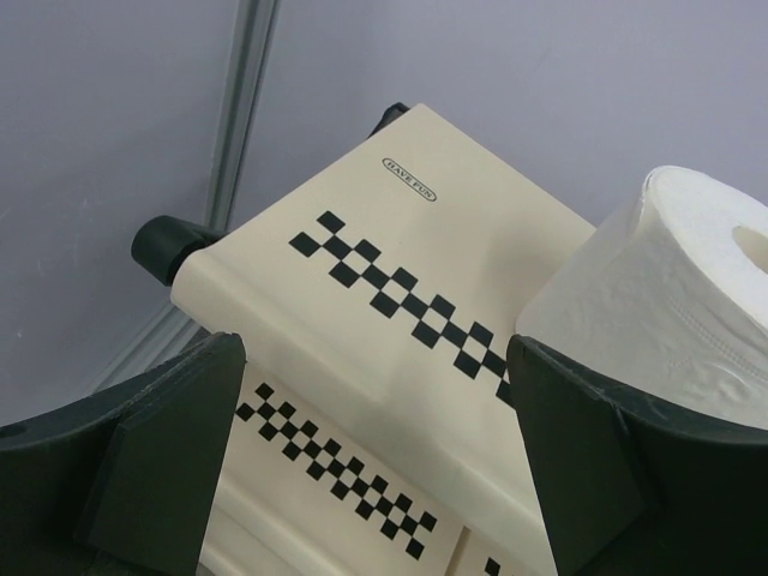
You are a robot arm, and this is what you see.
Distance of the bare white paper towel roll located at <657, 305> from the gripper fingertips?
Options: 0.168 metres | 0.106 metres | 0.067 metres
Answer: 0.106 metres
